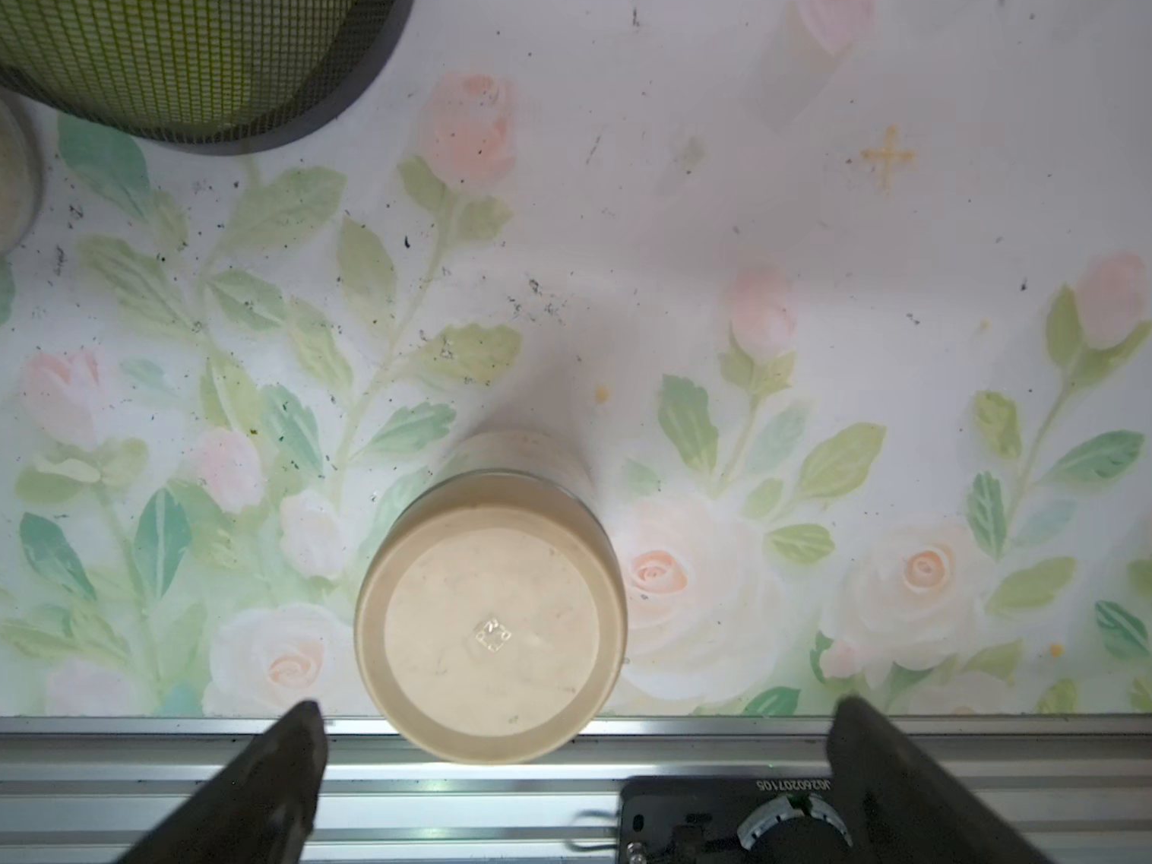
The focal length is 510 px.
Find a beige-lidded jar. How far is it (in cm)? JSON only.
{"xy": [492, 599], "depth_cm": 15.2}
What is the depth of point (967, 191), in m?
0.27
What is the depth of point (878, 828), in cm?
8.1
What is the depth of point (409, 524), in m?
0.15
